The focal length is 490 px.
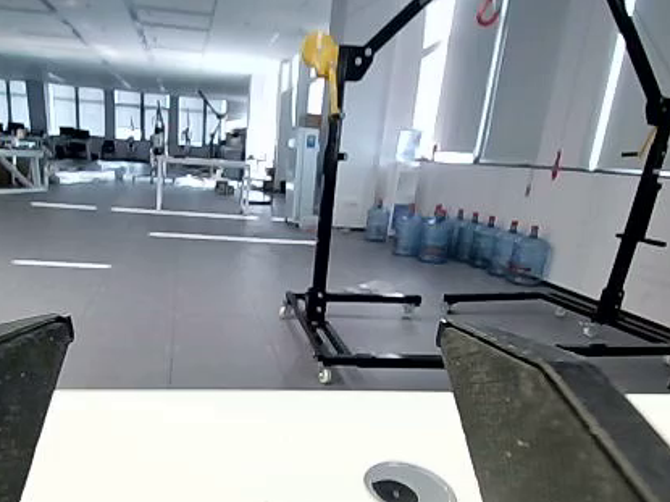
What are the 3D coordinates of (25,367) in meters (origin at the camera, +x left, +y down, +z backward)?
(0.051, 0.019, -0.073)

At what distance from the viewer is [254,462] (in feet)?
1.104

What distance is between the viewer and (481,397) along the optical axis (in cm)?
8.4

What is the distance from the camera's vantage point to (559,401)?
0.067 metres

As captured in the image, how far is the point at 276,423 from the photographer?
0.390m

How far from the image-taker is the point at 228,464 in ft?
1.090

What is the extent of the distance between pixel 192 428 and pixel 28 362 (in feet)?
1.056

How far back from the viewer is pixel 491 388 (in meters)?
0.081

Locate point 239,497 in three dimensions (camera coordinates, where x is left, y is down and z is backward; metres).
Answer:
(0.061, 0.160, -0.301)

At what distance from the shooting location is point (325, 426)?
1.294ft

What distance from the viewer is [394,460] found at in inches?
14.27

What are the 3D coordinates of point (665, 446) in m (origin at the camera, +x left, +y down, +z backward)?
(-0.037, 0.022, -0.060)

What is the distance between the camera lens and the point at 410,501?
322mm

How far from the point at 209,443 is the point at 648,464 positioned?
13.56 inches
